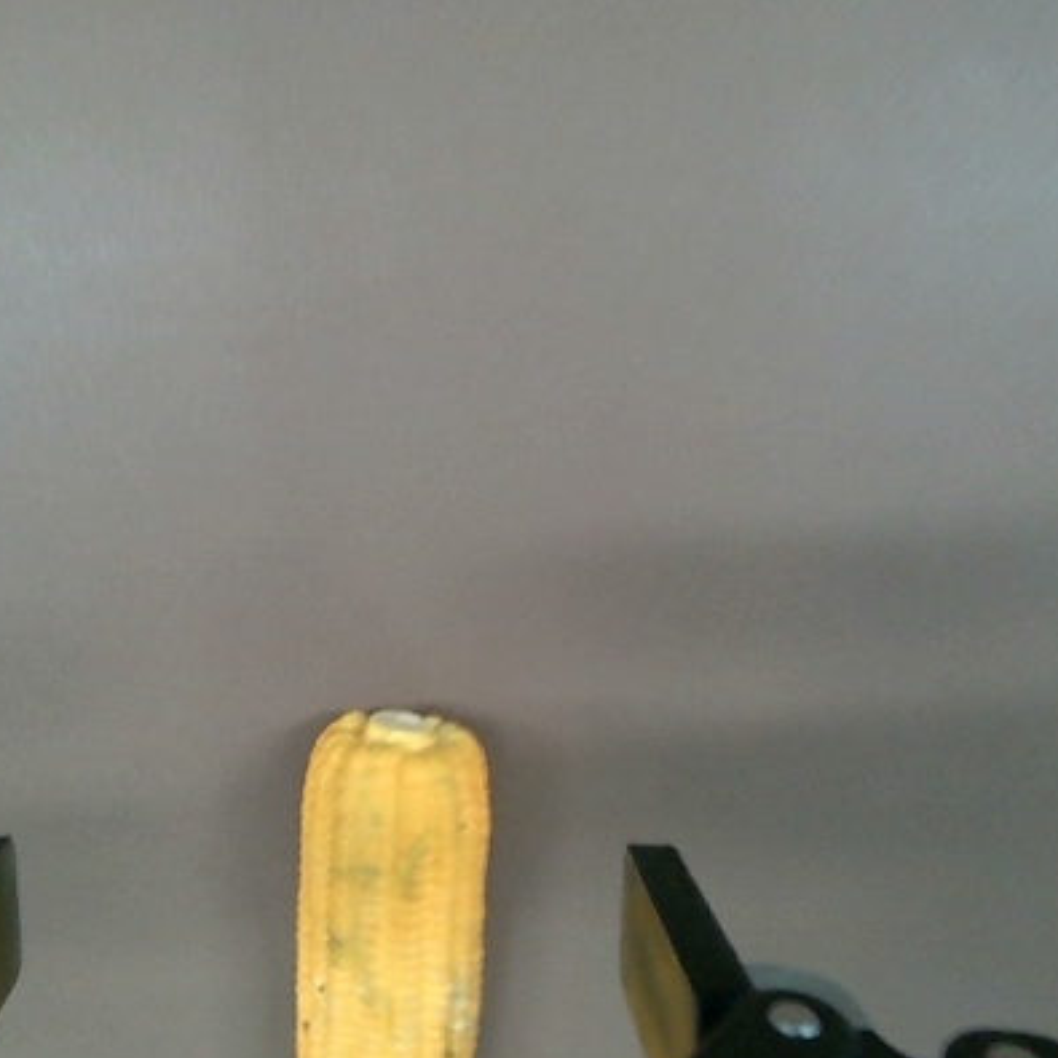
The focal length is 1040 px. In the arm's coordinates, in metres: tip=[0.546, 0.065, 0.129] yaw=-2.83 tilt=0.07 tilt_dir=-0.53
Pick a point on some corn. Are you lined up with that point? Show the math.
Corn: pixel (397, 920)
Going straight down, the gripper lands at: (377, 670)
Gap right in the picture ≈ 0.006 m
Gap up in the picture ≈ -0.052 m
Picture right, in the arm's axes = (cos(yaw), sin(yaw)) = (cos(-2.83), sin(-2.83)) = (-0.952, -0.307)
Picture up, in the arm's axes = (-sin(yaw), cos(yaw)) = (0.307, -0.952)
Move = gap right × picture right + gap up × picture up = 0.006 × (-0.952, -0.307) + (-0.052) × (0.307, -0.952) = (-0.022, 0.048) m
Target = tip + move = (0.546, 0.065) + (-0.022, 0.048) = (0.524, 0.113) m
Distance to move = √((-0.022)² + 0.048²) = 0.053 m
Lined up (within 0.02 m)? 0.053 ≥ 0.02, so no
